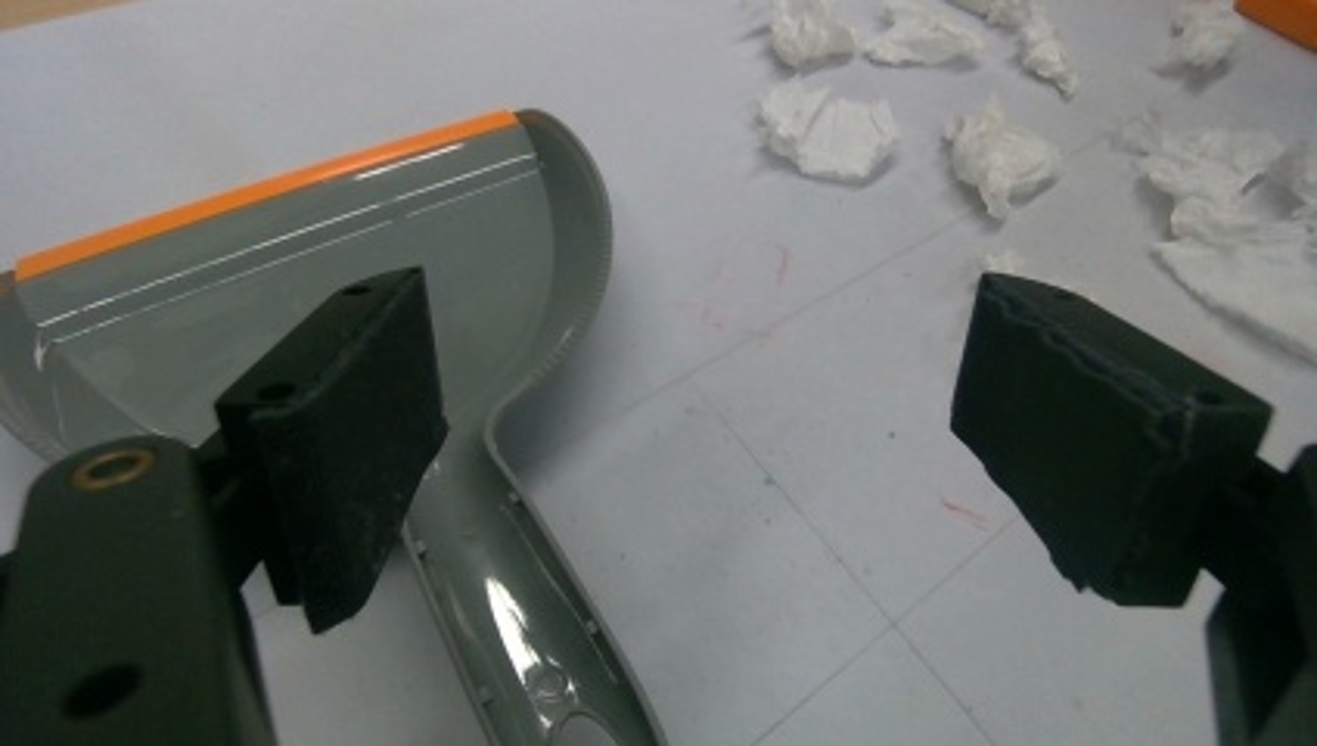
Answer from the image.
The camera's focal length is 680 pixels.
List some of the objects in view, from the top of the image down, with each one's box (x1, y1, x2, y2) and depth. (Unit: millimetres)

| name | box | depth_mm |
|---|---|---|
| crumpled white tissue | [864, 0, 985, 65] | 324 |
| crumpled white tissue | [1019, 12, 1078, 99] | 321 |
| crumpled white tissue | [761, 78, 898, 180] | 281 |
| crumpled white tissue | [944, 96, 1062, 221] | 266 |
| gray dustpan | [0, 112, 662, 743] | 210 |
| crumpled white tissue | [1121, 115, 1317, 364] | 254 |
| crumpled white tissue | [982, 249, 1025, 277] | 242 |

